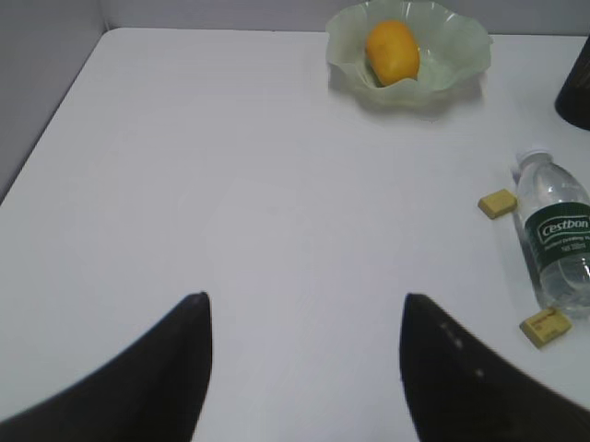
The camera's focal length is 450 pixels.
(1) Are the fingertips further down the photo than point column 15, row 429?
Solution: no
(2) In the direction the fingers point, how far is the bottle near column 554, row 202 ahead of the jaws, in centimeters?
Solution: about 27 cm
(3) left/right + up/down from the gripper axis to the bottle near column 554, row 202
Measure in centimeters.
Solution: right 22 cm and down 7 cm
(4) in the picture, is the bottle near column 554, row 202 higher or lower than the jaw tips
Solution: higher
